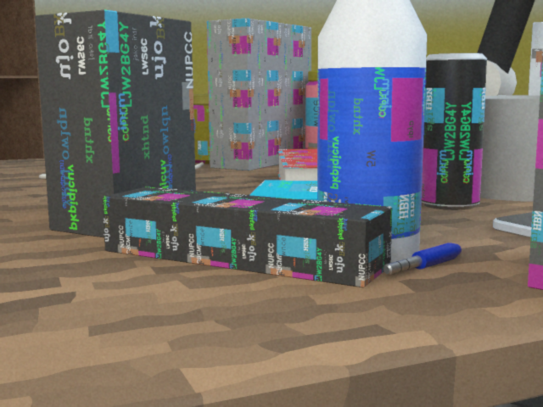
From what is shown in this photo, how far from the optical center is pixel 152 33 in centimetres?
49.1

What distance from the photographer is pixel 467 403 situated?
0.279 meters

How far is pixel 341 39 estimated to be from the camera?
0.391 meters

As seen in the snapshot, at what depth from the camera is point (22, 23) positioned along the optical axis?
1.683 meters

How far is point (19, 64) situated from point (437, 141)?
143.8cm

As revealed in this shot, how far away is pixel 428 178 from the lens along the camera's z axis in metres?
0.581

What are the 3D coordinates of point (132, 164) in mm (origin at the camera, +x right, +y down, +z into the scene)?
(-102, -29, 483)

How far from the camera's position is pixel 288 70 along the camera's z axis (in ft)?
2.987

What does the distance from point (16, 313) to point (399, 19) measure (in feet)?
0.872

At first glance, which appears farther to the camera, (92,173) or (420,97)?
(92,173)

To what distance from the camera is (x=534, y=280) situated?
353 mm

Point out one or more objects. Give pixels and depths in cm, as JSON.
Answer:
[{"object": "plug", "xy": [425, 259], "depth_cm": 38.9}]

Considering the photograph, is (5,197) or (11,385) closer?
(11,385)

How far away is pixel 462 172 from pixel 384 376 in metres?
0.342

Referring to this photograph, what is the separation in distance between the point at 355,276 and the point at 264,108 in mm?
539

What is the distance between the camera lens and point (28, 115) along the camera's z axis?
1727mm

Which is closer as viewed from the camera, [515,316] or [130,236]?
[515,316]

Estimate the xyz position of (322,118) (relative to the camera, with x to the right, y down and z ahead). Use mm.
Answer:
(32, -53, 412)
